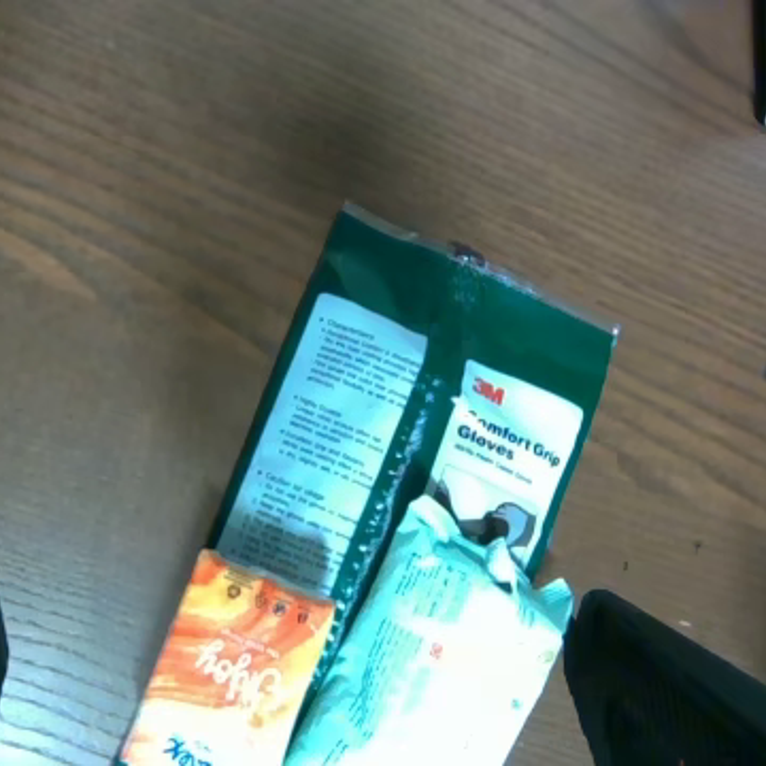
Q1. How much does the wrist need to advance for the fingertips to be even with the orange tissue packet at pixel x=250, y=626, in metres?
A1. 0.104m

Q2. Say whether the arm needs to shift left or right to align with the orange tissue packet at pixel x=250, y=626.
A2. Left

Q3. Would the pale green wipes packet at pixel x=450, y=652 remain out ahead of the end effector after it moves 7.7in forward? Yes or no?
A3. No

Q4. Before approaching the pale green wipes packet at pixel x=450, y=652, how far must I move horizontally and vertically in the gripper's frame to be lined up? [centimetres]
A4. 6.1cm to the right; 12.3cm down

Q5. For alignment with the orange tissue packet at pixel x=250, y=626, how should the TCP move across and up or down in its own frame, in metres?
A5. 0.010m to the left; 0.105m down

